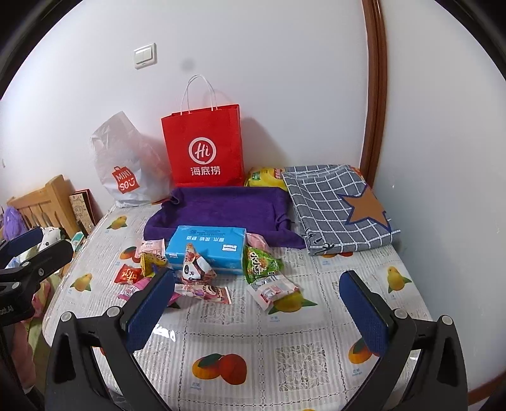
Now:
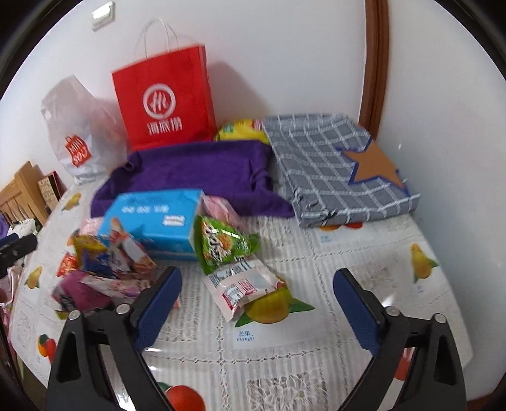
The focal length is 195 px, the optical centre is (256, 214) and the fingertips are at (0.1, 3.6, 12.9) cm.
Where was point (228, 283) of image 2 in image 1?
[264, 288]
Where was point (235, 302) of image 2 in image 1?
[269, 298]
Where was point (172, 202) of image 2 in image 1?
[225, 235]
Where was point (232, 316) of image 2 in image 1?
[267, 307]
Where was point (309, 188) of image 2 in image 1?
[316, 229]
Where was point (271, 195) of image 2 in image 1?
[290, 233]
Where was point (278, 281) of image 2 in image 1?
[295, 287]
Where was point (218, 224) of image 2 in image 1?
[258, 251]
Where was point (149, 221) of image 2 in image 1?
[211, 247]
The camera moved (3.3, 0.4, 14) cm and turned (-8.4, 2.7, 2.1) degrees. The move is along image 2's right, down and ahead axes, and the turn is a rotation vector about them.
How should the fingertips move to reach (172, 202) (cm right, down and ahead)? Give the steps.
In image 1: (225, 235)
Lens distortion: too large to triangulate
Depth by eye: about 23.7 cm
Right of the camera: about -11.1 cm
Down from the camera: about -1.6 cm
From the fingertips = (right, down, depth) - fingertips = (-11.1, -1.6, 23.7) - (0.1, 3.6, 12.9) = (-11.2, -5.2, 10.8) cm
Between the fingers? no
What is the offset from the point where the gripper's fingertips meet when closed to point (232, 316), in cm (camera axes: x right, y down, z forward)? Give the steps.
In image 1: (267, 307)
Lens distortion: significant, but it mostly cancels in the depth
Corrected for the turn = (267, 307) rotated by (8.4, -2.7, -2.1) degrees = (260, 274)
Disparity in y = 274 - 316 = -42 px
Pixels from centre = 274 - 214 = 60 px
Depth = (focal length * move down - pixels from centre * move ahead) / disparity = (195 * 0.4 - 60 * 14) / (-42) = (78 - 840) / (-42) = -762 / (-42) = 18.1 cm
Right of the camera: about -2.6 cm
Down from the camera: about 10.6 cm
From the fingertips = (right, down, depth) - fingertips = (-2.6, 10.6, 18.1) - (0.1, 3.6, 12.9) = (-2.7, 7.0, 5.2) cm
Between the fingers? no
